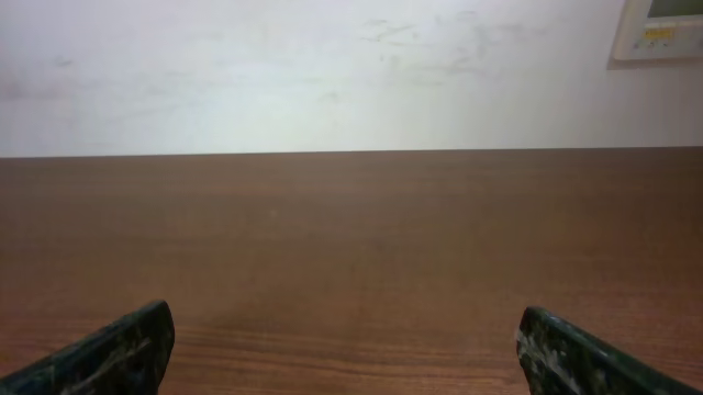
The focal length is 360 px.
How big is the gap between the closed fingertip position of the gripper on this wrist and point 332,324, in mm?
224

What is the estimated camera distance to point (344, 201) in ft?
1.58

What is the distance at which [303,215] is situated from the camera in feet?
1.50

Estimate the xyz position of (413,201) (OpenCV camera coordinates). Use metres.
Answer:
(0.086, 0.007, 0.473)

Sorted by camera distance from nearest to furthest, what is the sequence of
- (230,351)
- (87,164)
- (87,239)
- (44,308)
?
1. (230,351)
2. (44,308)
3. (87,239)
4. (87,164)

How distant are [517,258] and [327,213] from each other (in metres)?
0.23

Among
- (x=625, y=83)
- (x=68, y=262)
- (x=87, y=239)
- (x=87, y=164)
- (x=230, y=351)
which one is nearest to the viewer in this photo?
(x=230, y=351)

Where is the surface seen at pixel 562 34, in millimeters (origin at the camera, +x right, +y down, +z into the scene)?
(310, -233, 511)

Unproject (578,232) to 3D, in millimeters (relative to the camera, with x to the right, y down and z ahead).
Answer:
(257, 41, 397)

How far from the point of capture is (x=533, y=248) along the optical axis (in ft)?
1.24

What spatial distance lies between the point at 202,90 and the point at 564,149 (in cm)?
61.2

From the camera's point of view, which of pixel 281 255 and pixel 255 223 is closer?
pixel 281 255

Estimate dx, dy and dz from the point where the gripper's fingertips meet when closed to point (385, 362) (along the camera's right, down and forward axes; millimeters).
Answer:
(28, 92, 176)

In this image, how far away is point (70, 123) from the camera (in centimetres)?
65.2

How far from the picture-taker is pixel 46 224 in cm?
47.5

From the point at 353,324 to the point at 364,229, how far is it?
0.455ft

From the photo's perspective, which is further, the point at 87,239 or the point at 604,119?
the point at 604,119

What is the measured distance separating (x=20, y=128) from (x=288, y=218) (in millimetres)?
605

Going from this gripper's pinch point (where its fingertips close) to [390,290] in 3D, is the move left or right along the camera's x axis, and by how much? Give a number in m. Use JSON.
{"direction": "right", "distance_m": 0.039}

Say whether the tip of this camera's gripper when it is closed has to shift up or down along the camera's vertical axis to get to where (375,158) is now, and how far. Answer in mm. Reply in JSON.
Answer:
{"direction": "up", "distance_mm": 97}

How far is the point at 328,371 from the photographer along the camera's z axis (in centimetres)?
26.7

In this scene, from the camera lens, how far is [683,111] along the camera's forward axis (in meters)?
0.55

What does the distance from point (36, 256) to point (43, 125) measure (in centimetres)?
37.7

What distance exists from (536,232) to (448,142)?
0.809ft

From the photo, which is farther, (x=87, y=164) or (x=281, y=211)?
(x=87, y=164)

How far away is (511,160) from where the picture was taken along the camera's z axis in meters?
0.56

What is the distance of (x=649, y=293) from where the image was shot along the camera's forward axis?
12.38 inches
